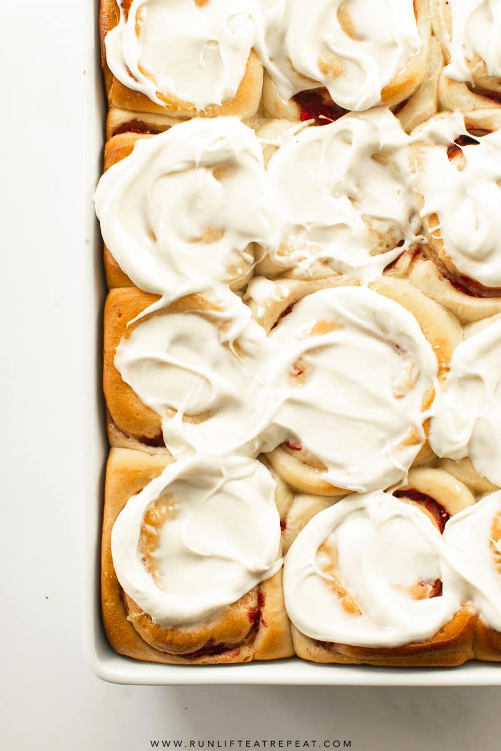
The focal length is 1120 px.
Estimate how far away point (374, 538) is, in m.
0.468
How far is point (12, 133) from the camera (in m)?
0.567
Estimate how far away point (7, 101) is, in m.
0.567
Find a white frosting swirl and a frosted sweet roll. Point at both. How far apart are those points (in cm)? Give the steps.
White frosting swirl: pixel (351, 384), depth ≈ 47.3 cm
Frosted sweet roll: pixel (193, 560), depth ≈ 46.6 cm
Offset in the image plane ≈ 9.8 cm
Depth offset = 47.3 − 46.6 = 0.7 cm
Total distance = √(offset in the image plane² + depth offset²) = √(9.8² + 0.7²) = 9.8 cm
